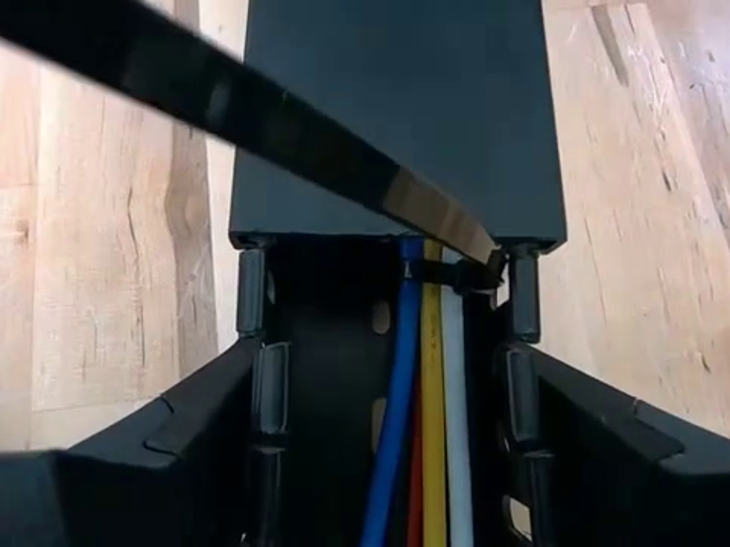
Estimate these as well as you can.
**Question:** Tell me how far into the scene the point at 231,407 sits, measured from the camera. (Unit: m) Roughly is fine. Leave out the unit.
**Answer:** 0.07

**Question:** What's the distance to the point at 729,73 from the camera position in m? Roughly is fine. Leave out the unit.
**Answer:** 0.15

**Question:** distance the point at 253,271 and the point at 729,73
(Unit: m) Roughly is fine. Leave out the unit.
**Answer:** 0.15

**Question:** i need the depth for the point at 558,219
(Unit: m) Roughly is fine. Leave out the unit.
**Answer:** 0.08

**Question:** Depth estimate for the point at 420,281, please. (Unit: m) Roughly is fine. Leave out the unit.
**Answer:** 0.09

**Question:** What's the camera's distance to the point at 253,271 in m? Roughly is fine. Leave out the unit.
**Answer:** 0.08

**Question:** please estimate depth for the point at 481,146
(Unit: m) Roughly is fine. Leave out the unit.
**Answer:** 0.08

